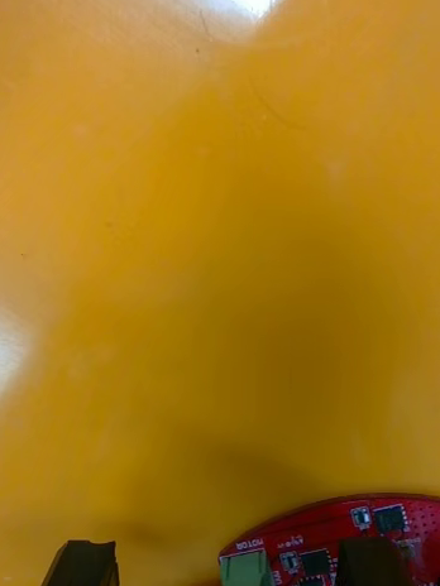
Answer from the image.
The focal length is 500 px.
[INFO] distance camera to the circuit board seen at (411, 520): 4 inches
[INFO] the surface at (262, 504) depth from viewpoint: 4 inches
[INFO] the surface at (316, 565) camera depth: 4 inches
[INFO] d(the circuit board seen at (411, 520), the surface at (316, 565)): 1 inch
[INFO] the surface at (331, 39) camera range: 3 inches
